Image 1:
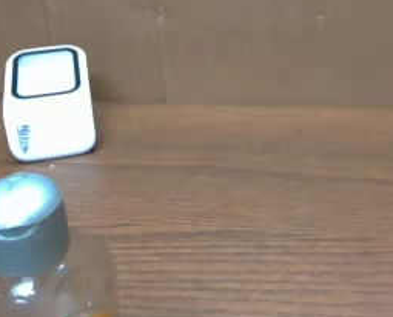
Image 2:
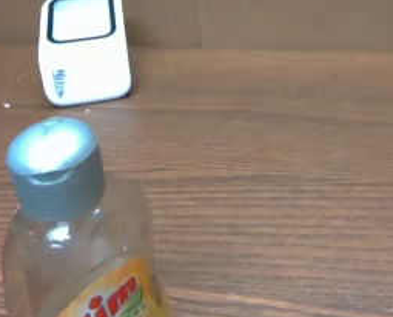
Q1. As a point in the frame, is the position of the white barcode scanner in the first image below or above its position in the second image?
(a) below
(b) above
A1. (a) below

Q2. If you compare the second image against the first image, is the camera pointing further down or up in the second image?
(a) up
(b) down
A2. (b) down

